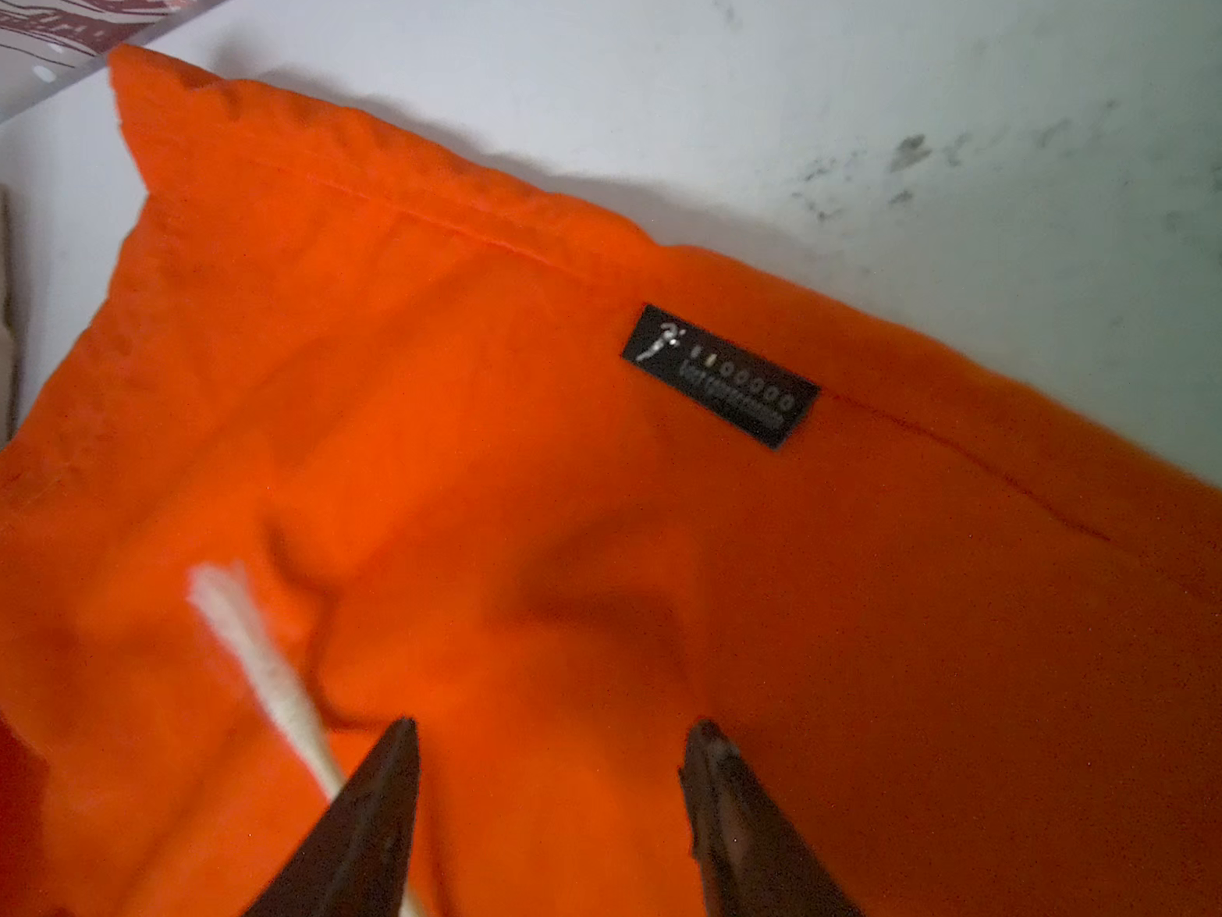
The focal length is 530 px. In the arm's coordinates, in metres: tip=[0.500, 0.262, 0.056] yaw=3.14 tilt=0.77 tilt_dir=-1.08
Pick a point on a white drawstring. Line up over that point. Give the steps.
White drawstring: pixel (260, 642)
Spot straight below the gripper: (588, 712)
Gap right in the image ≈ -0.092 m
Gap up in the image ≈ 0.010 m
Image right, in the arm's axes = (cos(yaw), sin(yaw)) = (cos(3.14), sin(3.14)) = (-1.000, 0.002)
Image up, in the arm's axes = (-sin(yaw), cos(yaw)) = (-0.002, -1.000)
Move = gap right × image right + gap up × image up = -0.092 × (-1.000, 0.002) + 0.010 × (-0.002, -1.000) = (0.092, -0.010) m
Goal = tip + move = (0.500, 0.262) + (0.092, -0.010) = (0.592, 0.252) m
Length of the move = √(0.092² + (-0.010)²) = 0.093 m
Lined up before moving (within 0.02 m)? 0.093 ≥ 0.02, so no
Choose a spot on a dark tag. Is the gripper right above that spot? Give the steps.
Dark tag: pixel (720, 377)
Spot straight below the gripper: (588, 712)
Gap right in the image ≈ 0.032 m
Gap up in the image ≈ 0.066 m
Image right, in the arm's axes = (cos(yaw), sin(yaw)) = (cos(3.14), sin(3.14)) = (-1.000, 0.002)
Image up, in the arm's axes = (-sin(yaw), cos(yaw)) = (-0.002, -1.000)
Move = gap right × image right + gap up × image up = 0.032 × (-1.000, 0.002) + 0.066 × (-0.002, -1.000) = (-0.032, -0.066) m
Goal = tip + move = (0.500, 0.262) + (-0.032, -0.066) = (0.468, 0.196) m
Length of the move = √((-0.032)² + (-0.066)²) = 0.073 m
Lined up (within 0.02 m)? 0.073 ≥ 0.02, so no
